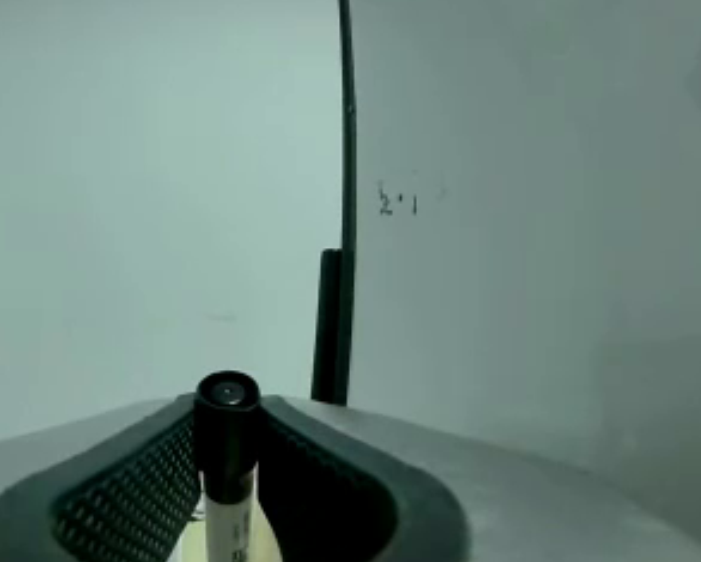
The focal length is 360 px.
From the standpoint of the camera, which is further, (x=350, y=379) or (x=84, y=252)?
(x=84, y=252)

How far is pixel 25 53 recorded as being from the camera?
0.960m

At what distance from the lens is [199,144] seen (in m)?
1.255

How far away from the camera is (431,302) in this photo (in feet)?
0.649

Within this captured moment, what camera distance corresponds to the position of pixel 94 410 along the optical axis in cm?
108.1

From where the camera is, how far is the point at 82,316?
1.073 metres

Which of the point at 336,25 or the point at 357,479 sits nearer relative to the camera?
the point at 357,479

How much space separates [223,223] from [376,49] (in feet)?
3.732

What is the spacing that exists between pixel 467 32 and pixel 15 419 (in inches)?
64.83

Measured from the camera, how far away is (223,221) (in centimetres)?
127.8

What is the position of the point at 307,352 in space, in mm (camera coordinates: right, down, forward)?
(-152, 269, 1372)

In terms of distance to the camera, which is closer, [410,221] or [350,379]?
[410,221]

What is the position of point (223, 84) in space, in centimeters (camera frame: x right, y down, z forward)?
(-49.4, -82.3, 130.3)

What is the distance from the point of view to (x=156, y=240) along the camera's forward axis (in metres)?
1.183

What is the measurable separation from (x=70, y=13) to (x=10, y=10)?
1.199ft

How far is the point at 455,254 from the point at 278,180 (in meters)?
1.281

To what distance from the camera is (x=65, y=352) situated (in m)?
1.045

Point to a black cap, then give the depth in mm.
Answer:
(226, 417), 99 mm
